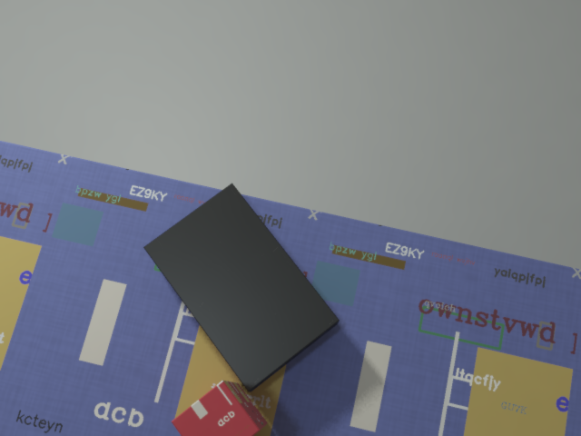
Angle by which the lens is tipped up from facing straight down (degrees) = 15 deg
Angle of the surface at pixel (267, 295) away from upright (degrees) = 90 deg
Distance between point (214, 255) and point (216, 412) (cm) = 15.7 centimetres
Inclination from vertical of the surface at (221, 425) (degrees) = 90 deg
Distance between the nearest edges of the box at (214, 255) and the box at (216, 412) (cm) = 0.4 centimetres
